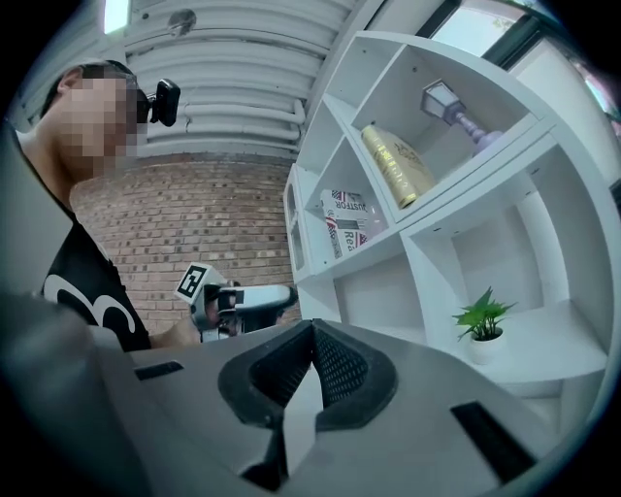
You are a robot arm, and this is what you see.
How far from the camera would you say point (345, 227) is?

About 46.3 cm.

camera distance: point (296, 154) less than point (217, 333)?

Nope.

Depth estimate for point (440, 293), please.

About 21.1 cm.

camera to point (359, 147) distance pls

About 31.1 cm.

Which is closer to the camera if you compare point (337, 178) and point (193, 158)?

Point (337, 178).

